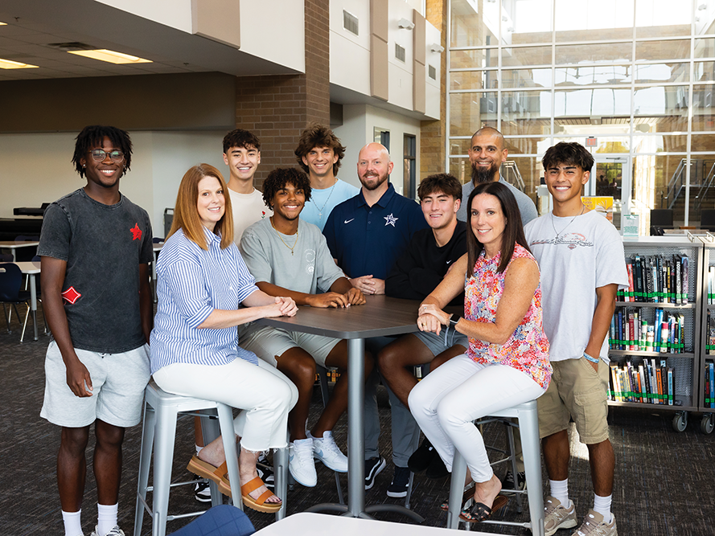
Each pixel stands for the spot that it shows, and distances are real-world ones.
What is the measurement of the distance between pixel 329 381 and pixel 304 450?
1.94 meters

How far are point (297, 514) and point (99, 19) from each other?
19.1ft

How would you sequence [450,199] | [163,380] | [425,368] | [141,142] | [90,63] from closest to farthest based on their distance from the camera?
1. [163,380]
2. [450,199]
3. [425,368]
4. [90,63]
5. [141,142]

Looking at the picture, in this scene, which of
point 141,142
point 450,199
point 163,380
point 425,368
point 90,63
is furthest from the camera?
point 141,142

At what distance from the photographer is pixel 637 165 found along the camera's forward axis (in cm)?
1447

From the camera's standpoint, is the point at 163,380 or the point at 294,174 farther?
the point at 294,174

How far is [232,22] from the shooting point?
23.3 feet

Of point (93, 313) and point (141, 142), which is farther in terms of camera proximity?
point (141, 142)

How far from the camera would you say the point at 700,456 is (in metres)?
3.96

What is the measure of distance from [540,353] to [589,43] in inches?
542

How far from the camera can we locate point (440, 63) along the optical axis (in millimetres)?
15707

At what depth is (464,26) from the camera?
15.8 m

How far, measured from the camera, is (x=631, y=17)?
47.5 ft

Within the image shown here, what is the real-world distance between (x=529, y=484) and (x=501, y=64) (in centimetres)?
1425

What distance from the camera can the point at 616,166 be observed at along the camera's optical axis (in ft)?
47.3

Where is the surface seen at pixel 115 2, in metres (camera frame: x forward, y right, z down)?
(5.52, -1.97, -2.16)

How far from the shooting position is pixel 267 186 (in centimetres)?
327

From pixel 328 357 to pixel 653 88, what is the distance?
13.4m

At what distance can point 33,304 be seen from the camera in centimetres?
744

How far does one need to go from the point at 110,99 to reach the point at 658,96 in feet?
35.5

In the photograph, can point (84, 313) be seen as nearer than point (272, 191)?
Yes

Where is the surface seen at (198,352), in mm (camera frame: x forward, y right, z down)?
(2553, -596, 316)

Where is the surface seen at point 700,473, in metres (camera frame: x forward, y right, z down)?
(3.69, 1.83, 1.10)
